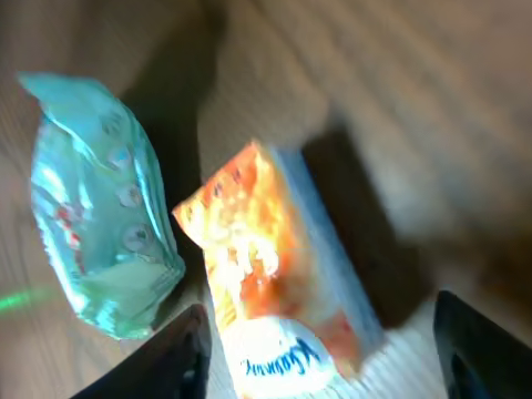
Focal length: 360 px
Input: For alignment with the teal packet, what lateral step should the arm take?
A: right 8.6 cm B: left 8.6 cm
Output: B
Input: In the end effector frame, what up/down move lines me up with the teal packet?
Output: Up 0.7 cm.
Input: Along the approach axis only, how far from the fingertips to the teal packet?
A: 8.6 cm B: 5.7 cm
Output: B
